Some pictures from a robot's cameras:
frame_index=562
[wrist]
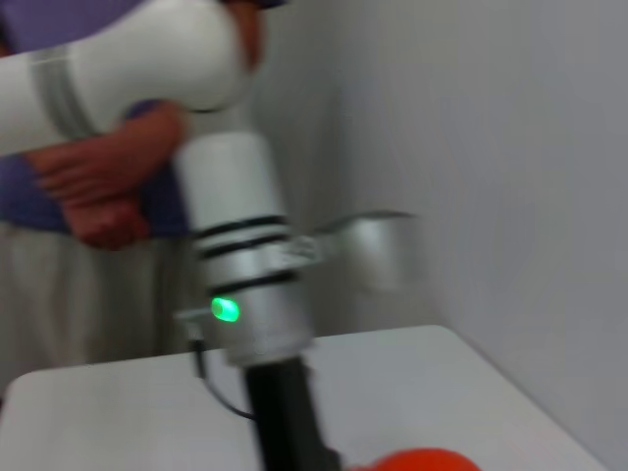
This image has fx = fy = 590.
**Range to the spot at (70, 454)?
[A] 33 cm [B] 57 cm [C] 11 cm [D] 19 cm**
B

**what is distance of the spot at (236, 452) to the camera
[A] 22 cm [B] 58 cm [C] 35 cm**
B

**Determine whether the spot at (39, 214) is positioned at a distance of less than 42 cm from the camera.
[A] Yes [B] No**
B

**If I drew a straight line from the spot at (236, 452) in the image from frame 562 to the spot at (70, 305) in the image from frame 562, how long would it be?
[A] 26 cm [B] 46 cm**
B

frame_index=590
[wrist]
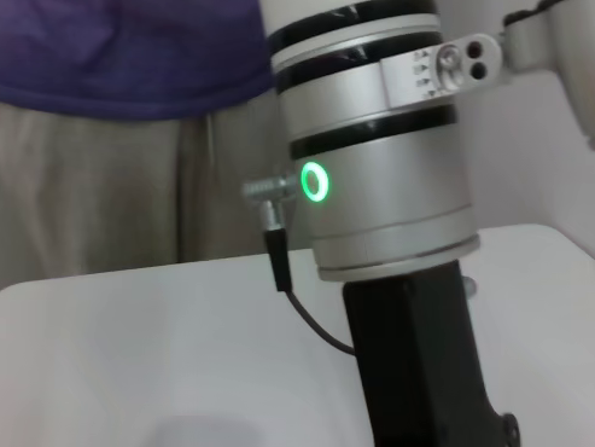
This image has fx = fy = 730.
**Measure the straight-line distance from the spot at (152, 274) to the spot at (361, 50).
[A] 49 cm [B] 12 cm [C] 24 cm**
A

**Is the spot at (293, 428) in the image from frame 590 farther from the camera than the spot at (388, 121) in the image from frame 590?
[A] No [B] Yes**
B

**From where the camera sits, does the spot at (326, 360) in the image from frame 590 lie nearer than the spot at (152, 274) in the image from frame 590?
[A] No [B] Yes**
B

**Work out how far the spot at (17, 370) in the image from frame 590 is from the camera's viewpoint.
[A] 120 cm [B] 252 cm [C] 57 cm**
C

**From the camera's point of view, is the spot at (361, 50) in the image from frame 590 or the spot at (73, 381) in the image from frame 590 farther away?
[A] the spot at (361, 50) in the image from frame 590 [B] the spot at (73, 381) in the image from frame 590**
B

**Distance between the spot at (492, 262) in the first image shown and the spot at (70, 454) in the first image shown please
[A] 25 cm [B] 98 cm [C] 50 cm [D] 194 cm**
C

